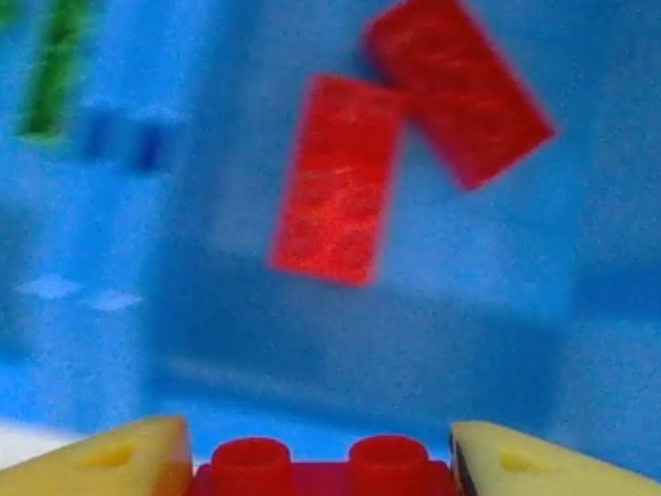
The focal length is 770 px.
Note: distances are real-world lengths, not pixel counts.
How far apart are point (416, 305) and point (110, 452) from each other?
0.606 feet

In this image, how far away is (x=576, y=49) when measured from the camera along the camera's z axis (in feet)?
0.898

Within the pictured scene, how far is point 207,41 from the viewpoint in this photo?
150mm

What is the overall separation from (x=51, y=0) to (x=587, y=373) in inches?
8.08

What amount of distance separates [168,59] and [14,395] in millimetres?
98

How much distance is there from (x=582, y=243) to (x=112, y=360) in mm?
170

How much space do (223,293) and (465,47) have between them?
0.113 metres

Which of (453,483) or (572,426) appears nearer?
(453,483)

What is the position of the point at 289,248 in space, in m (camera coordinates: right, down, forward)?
(-0.013, 0.000, 0.236)

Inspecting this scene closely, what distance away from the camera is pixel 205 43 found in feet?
0.491

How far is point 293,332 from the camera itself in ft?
0.836

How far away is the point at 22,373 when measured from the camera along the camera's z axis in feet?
0.630

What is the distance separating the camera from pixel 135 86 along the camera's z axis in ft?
0.479

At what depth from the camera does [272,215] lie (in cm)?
25.6

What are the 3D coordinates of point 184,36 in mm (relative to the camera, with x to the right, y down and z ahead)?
(-29, -42, 148)

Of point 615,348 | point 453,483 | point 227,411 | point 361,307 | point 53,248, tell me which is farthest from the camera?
point 361,307

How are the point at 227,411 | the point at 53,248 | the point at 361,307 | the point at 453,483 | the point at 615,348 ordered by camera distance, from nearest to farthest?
the point at 453,483 < the point at 53,248 < the point at 227,411 < the point at 615,348 < the point at 361,307

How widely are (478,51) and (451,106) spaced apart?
20 mm

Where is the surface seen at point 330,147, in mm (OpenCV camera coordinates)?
(0, -32, 239)

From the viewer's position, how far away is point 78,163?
144 millimetres

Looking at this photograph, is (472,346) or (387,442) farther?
(472,346)

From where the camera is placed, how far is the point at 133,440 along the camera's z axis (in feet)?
0.280

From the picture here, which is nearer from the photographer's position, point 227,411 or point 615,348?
point 227,411
